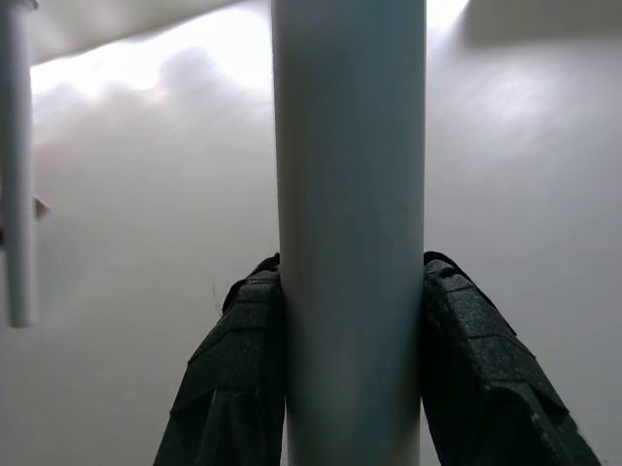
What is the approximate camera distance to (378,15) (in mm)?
66

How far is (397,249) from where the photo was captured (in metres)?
0.072

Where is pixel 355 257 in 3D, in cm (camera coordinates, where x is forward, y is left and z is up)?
(7.1, -0.8, -0.5)

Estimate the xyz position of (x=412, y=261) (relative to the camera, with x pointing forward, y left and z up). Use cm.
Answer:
(7.4, -1.9, -0.6)

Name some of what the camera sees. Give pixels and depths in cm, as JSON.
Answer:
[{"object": "white table leg", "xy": [350, 223], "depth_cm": 7.0}]

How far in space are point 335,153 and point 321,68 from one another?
0.57 inches

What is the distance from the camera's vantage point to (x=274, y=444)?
0.220 ft

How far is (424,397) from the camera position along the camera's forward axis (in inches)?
3.13

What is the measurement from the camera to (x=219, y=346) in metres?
0.065

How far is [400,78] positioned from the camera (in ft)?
0.224

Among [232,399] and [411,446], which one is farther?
[411,446]

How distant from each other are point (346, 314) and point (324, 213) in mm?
19

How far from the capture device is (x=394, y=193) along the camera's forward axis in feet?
0.230

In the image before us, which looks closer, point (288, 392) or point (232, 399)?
point (232, 399)

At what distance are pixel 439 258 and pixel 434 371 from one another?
0.088 feet

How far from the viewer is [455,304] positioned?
7.0 centimetres
